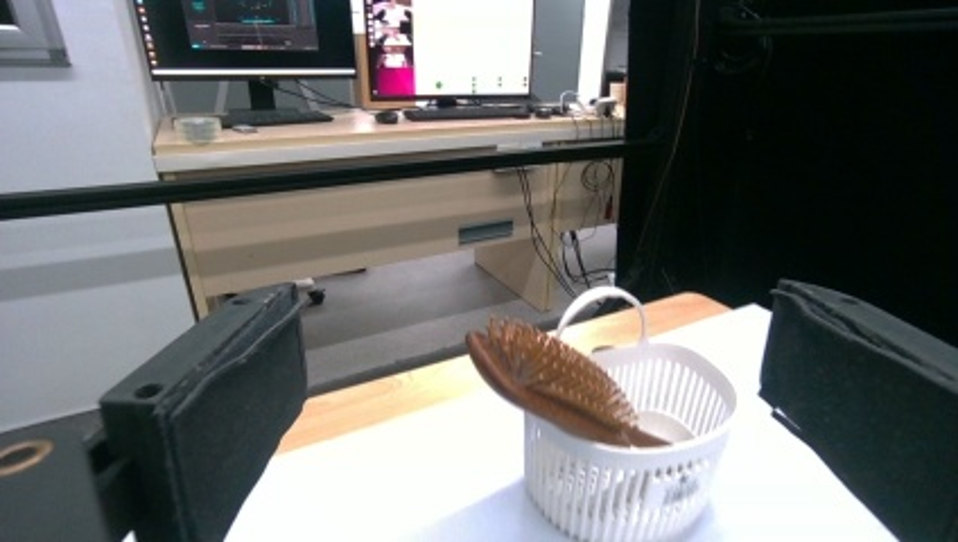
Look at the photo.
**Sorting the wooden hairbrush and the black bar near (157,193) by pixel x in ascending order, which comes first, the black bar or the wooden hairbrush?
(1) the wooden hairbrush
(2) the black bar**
(2) the black bar

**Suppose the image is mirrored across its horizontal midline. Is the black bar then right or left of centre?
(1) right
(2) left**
(2) left

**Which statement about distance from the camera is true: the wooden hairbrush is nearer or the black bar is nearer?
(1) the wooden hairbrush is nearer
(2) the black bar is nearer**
(1) the wooden hairbrush is nearer

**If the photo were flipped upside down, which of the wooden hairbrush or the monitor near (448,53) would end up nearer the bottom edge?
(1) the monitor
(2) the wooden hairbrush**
(1) the monitor

